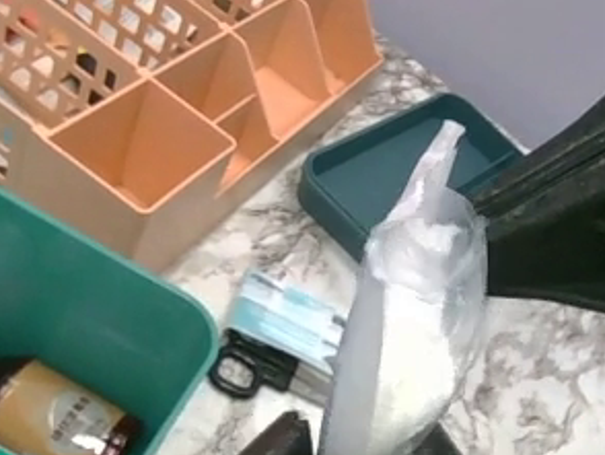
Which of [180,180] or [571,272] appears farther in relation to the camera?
[180,180]

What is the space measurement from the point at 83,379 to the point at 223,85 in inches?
8.96

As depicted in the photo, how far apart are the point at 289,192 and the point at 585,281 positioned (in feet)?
1.336

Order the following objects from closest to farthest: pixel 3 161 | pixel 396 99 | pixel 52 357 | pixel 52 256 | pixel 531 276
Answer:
pixel 531 276 < pixel 52 256 < pixel 52 357 < pixel 3 161 < pixel 396 99

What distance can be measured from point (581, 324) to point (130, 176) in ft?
1.161

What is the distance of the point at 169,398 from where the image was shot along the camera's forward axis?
1.197 feet

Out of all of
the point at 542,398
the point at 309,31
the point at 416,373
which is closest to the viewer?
the point at 416,373

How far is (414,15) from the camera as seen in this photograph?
79.0 cm

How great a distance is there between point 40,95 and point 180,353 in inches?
10.59

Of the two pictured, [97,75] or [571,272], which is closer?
[571,272]

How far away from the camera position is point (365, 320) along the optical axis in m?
0.128

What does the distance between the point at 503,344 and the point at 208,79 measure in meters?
0.270

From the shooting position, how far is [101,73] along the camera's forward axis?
0.488 metres

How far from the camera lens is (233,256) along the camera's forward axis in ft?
1.726

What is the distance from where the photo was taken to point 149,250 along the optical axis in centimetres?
44.2

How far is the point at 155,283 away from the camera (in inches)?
13.09

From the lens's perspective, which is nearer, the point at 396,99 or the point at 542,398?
the point at 542,398

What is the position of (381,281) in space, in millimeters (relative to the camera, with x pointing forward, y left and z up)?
(132, -13, -9)

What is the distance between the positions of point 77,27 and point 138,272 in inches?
7.91

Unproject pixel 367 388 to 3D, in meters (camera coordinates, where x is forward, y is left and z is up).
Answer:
(0.123, -0.010, -0.025)

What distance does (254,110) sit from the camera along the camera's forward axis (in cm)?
54.4

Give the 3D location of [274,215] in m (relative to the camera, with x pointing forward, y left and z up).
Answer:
(0.564, 0.018, 0.007)

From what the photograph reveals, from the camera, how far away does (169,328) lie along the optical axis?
0.345m
